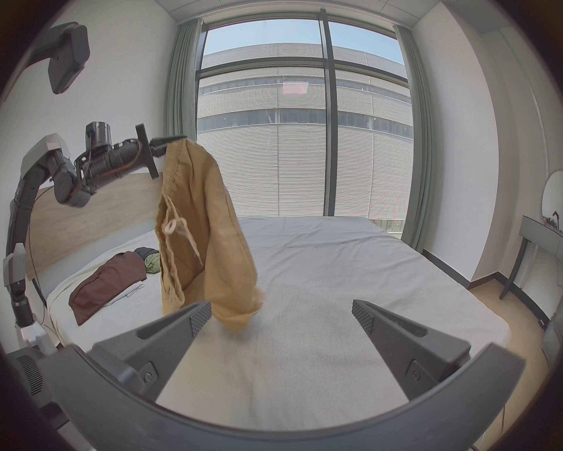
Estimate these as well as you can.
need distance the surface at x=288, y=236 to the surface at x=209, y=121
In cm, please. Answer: About 143.3 cm.
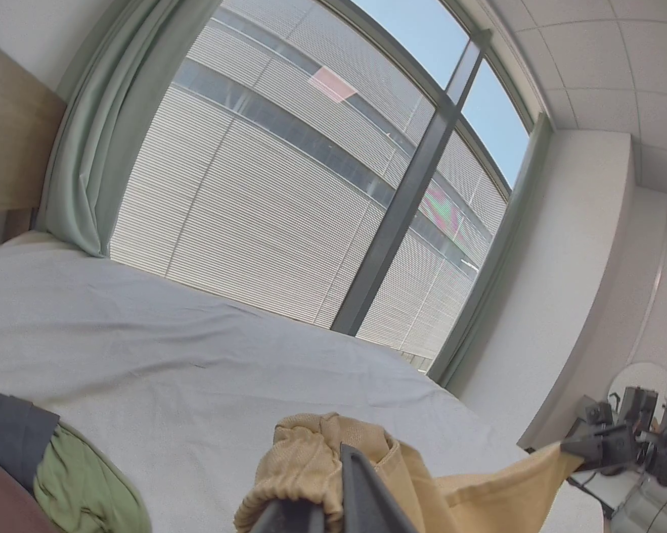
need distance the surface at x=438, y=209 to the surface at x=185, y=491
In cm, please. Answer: About 183.5 cm.
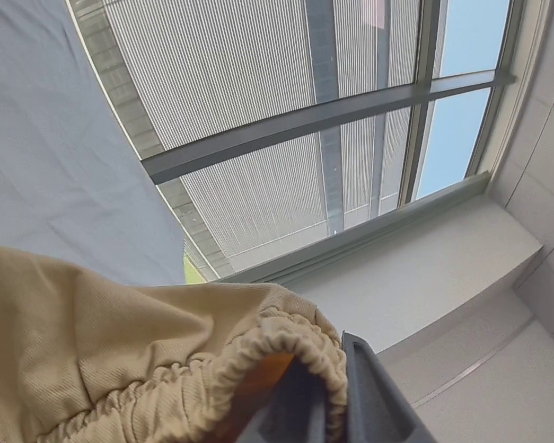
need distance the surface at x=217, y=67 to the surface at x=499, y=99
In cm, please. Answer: About 219.0 cm.
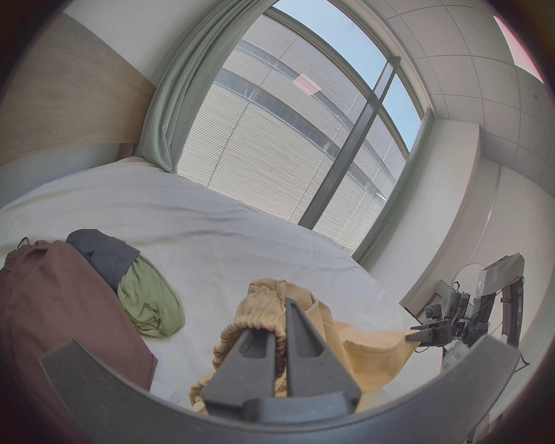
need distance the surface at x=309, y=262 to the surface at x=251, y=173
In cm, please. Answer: About 84.7 cm.
